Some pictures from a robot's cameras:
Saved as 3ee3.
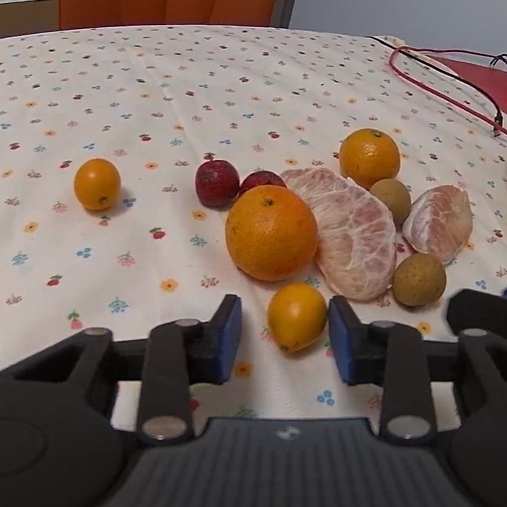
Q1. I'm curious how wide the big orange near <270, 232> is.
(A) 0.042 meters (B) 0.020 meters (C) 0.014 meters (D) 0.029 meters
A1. A

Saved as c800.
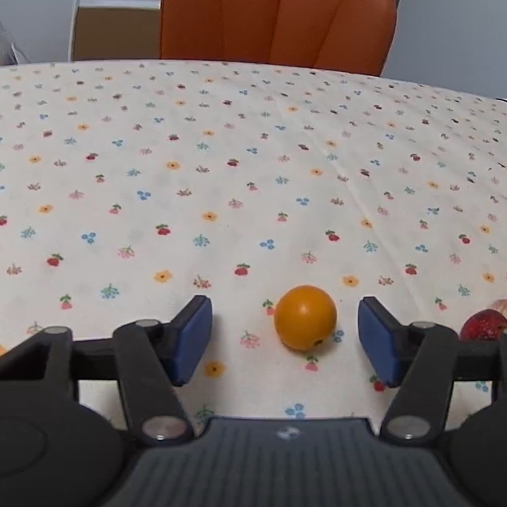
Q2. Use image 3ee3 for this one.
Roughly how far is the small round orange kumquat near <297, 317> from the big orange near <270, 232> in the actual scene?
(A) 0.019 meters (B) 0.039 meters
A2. B

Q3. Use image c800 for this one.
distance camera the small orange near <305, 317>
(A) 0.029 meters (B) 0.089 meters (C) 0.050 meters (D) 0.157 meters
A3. D

